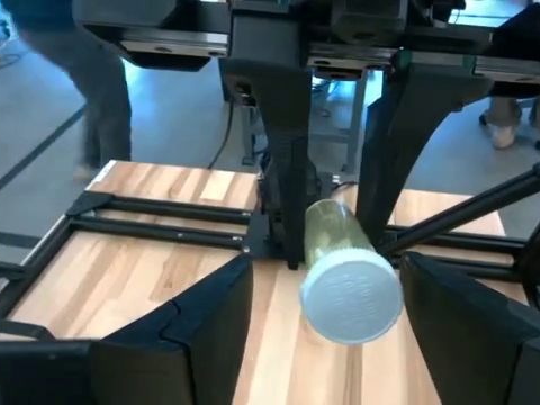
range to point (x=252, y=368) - 18 in.
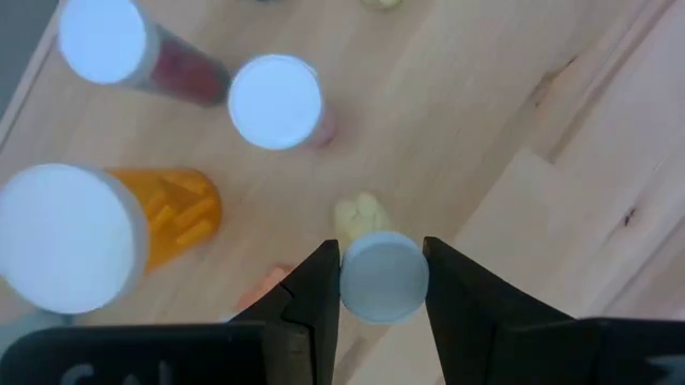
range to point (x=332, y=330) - 4 in.
